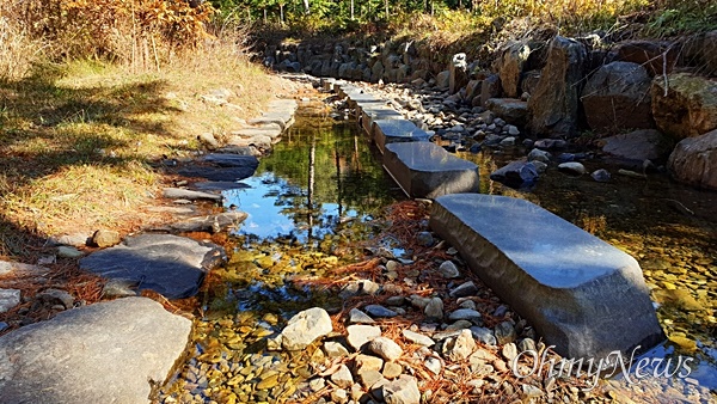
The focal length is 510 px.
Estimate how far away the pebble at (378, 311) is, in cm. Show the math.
Edge pixels: (365, 311), (396, 312)
Real size ≈ 12.3 cm
Size in the image = √((396 − 365)² + (312 − 311)²) = 31 px
Distance = focal length × real size / size in the image = 510 × 12.3 / 31 = 202.4 cm
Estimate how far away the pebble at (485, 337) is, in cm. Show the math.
Edge pixels: (470, 328), (496, 341)
Real size ≈ 10.5 cm
Size in the image = √((496 − 470)² + (341 − 328)²) = 29 px
Distance = focal length × real size / size in the image = 510 × 10.5 / 29 = 184.7 cm
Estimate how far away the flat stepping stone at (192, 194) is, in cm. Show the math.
Edge pixels: (162, 192), (222, 196)
Real size ≈ 40.1 cm
Size in the image = √((222 − 162)² + (196 − 192)²) = 60 px
Distance = focal length × real size / size in the image = 510 × 40.1 / 60 = 340.9 cm
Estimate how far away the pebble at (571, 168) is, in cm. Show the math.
Edge pixels: (558, 164), (585, 170)
Real size ≈ 24.6 cm
Size in the image = √((585 − 558)² + (170 − 164)²) = 28 px
Distance = focal length × real size / size in the image = 510 × 24.6 / 28 = 448.1 cm
